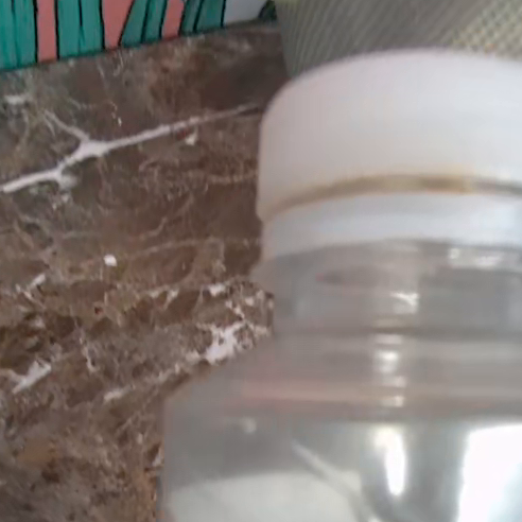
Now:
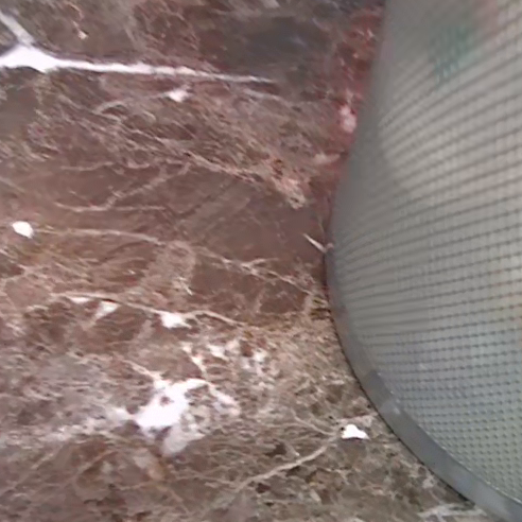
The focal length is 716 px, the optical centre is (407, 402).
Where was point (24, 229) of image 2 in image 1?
[111, 260]
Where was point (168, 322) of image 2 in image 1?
[213, 291]
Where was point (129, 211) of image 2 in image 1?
[174, 228]
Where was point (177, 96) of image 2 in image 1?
[191, 140]
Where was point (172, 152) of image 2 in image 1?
[195, 179]
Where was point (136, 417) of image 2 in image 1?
[204, 356]
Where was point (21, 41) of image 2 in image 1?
[82, 140]
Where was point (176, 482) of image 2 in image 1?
hidden
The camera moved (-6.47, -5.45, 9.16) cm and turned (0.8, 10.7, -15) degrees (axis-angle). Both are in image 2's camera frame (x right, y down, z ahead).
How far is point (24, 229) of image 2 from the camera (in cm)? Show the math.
In image 1: (111, 260)
Lens distortion: small, but non-square pixels can throw off triangulation
Depth ≈ 25.7 cm
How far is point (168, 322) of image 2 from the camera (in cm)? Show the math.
In image 1: (213, 291)
Lens distortion: small, but non-square pixels can throw off triangulation
Depth ≈ 25.8 cm
